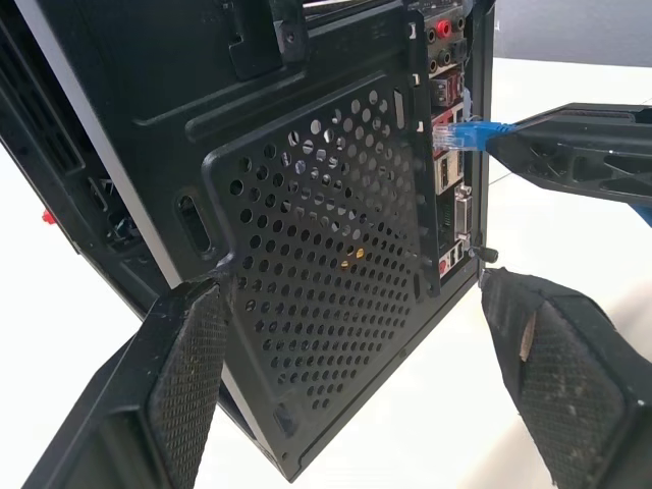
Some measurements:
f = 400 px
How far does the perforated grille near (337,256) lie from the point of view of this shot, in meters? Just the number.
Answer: 0.164
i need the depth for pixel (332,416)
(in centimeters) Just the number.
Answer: 20.0
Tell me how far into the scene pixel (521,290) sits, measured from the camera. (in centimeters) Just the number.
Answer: 8.2
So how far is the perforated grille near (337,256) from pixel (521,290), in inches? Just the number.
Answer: 3.5
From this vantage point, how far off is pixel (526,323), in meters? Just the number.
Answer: 0.079
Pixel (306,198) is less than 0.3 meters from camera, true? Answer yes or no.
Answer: Yes.
